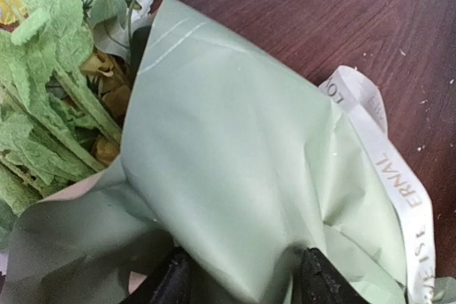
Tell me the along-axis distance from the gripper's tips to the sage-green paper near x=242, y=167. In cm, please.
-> 1.1 cm
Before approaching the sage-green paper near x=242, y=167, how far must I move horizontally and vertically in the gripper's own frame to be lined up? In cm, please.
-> 0.1 cm to the left / 3.9 cm up
